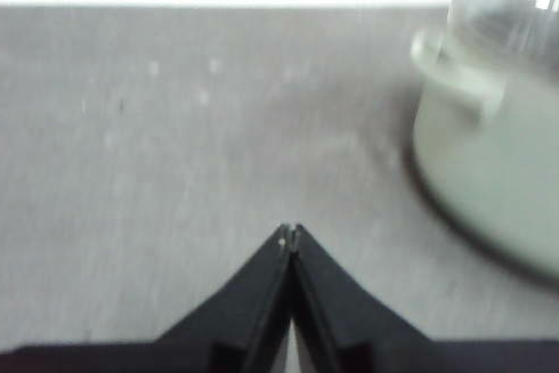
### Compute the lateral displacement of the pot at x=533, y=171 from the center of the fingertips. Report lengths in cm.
Should be 14.1 centimeters right.

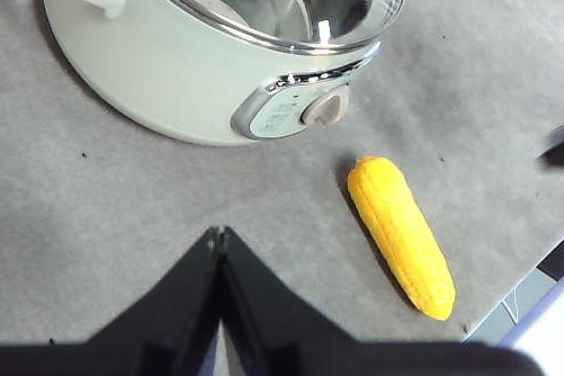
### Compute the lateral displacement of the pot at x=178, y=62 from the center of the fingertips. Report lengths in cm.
Should be 2.4 centimeters left.

